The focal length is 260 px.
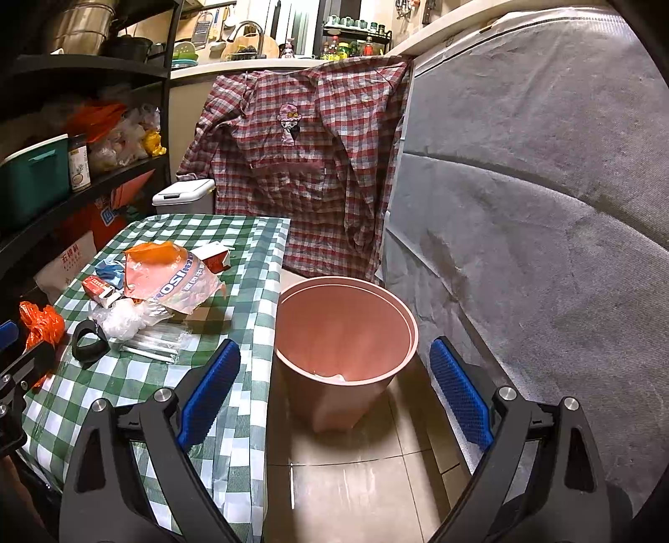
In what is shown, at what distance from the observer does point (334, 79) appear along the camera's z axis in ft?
1.923

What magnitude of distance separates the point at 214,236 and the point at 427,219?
18.14 inches

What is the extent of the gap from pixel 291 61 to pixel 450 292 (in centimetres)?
94.0

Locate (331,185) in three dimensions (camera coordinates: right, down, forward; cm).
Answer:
(-0.8, -27.3, 76.1)

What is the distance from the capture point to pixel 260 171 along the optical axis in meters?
0.845

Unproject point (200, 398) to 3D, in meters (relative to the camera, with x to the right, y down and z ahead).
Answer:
(-0.045, 0.042, 0.071)

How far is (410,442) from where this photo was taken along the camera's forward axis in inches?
18.68

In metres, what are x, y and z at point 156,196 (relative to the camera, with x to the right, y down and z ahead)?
(-0.618, -0.270, 0.707)

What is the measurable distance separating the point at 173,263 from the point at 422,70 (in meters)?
0.623

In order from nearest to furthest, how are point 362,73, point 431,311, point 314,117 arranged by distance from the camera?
point 431,311 < point 362,73 < point 314,117

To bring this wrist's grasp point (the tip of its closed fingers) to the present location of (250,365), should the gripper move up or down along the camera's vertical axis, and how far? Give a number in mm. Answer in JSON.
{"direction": "down", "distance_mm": 70}

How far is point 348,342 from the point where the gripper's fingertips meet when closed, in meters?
0.446

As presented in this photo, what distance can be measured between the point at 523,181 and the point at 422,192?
0.838 feet

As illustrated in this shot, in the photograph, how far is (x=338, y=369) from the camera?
57.1cm

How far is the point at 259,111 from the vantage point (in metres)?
0.758

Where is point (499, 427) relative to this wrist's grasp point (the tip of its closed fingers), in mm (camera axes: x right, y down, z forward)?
(48, 9, -75)

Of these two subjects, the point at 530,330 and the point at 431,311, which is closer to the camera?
the point at 530,330

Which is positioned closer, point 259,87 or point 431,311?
point 431,311

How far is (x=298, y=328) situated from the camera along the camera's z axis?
0.520 m

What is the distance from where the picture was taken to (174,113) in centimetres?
73.3

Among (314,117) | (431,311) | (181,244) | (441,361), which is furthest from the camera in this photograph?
(314,117)

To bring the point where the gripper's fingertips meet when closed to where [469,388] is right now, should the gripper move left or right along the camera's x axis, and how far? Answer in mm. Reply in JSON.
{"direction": "right", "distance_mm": 46}

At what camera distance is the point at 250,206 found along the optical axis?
976 mm

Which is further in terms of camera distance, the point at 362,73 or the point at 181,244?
the point at 362,73

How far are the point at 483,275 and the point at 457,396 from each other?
24.9 centimetres

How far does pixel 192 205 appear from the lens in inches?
29.66

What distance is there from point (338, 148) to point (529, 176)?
56.8cm
